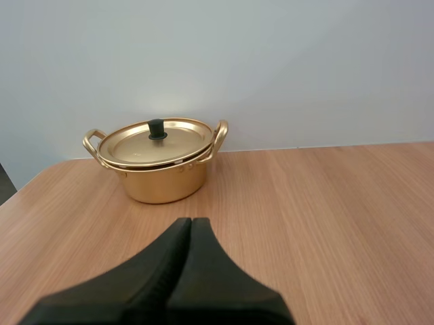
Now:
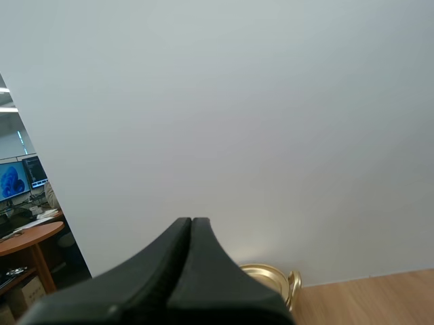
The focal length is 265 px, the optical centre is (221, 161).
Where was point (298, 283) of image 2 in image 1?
[223, 131]
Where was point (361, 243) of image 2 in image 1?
[299, 110]
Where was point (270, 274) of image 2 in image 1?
[195, 127]
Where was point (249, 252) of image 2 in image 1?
[176, 105]
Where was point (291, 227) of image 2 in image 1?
[229, 80]
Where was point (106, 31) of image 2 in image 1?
out of view
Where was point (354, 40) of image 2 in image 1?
out of view
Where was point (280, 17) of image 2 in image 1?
out of view
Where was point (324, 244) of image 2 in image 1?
[261, 106]
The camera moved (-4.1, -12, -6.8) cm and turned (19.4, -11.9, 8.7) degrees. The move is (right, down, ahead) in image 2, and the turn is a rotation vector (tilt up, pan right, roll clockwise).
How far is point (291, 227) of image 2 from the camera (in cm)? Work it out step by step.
Same point in image 1: (229, 80)
Lens distortion: small
With the camera's turn undone = (229, 80) rotated by (-19.4, 11.9, -8.7) degrees = (278, 167)
Parallax in y = 167 − 227 = -60 px
Pixels from centre = 167 − 161 = 6 px
Depth = (focal length × move down − pixels from centre × move ahead) / parallax = (265 × (-12) − 6 × (-6.8)) / (-60) = (-3180 − (-40.8)) / (-60) = -3139.2 / (-60) = 52.3 cm
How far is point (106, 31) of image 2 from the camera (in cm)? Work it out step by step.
Same point in image 1: out of view, so can't triangulate
Depth by eye ≈ 47.8 cm
